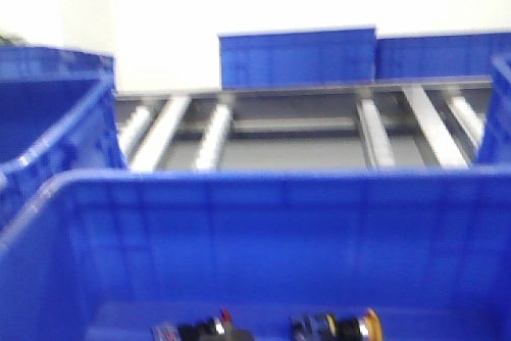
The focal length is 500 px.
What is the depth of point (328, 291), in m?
0.51
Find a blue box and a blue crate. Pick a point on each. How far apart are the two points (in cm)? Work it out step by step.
Blue box: at (460, 55), depth ≈ 166.1 cm
Blue crate: at (326, 56), depth ≈ 140.2 cm
Difference across the image ≈ 50.2 cm
Depth difference = 166.1 - 140.2 = 25.9 cm
Total distance = √(difference across the image² + depth difference²) = √(50.2² + 25.9²) = 56.5 cm
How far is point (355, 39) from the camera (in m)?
1.38
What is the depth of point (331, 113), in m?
1.09
